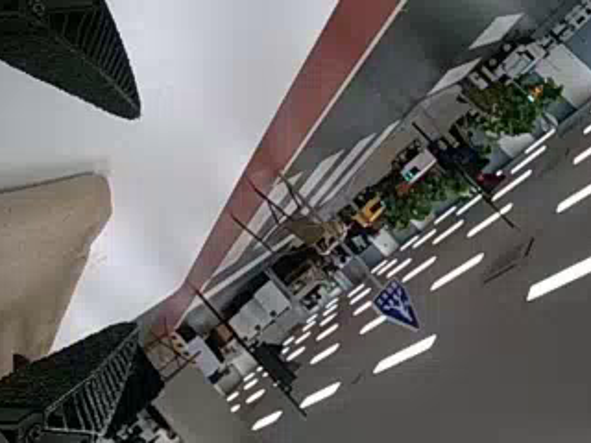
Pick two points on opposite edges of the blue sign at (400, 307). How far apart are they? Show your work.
True size ≈ 46.1 cm
Edge pixels: (382, 289), (418, 326)
Size in pixels = √((418 − 382)² + (326 − 289)²) = 52 px
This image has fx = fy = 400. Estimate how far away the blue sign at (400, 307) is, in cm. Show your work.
Distance from the camera = focal length × true size / size in pixels = 400 × 46.1 / 52 = 354.6 cm
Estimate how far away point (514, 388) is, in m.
3.319
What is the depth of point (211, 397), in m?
6.380
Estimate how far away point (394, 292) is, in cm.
380.7
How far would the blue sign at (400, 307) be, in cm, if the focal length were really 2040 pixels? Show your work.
Distance from the camera = focal length × true size / size in pixels = 2040 × 46.1 / 52 = 1808.5 cm
